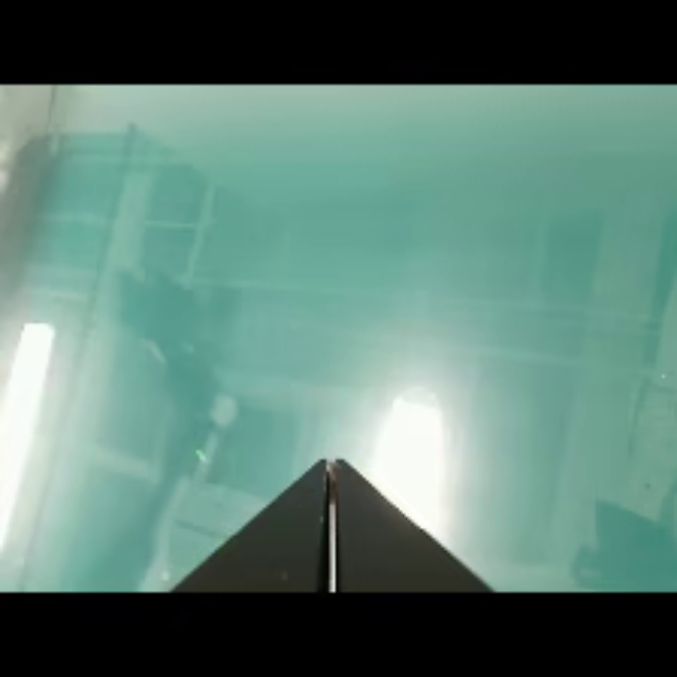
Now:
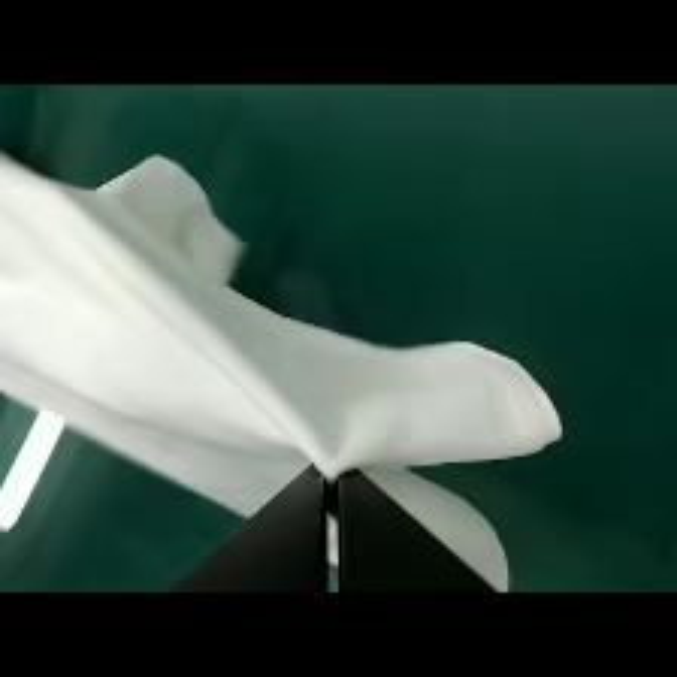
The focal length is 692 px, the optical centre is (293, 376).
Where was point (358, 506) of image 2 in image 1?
on the gripper
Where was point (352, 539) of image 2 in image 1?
on the gripper
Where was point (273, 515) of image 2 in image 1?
on the gripper
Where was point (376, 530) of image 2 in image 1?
on the gripper
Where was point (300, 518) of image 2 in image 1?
on the gripper
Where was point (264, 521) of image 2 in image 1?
on the gripper
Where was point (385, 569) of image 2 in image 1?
on the gripper
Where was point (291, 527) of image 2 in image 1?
on the gripper
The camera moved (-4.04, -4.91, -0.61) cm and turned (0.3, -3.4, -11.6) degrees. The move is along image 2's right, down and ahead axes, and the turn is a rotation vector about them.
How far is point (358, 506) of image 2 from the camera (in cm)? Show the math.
In image 1: it moves with the camera, so can't triangulate
Estimated depth ≈ 13.5 cm
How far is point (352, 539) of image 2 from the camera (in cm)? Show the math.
In image 1: it moves with the camera, so can't triangulate
Estimated depth ≈ 12.3 cm
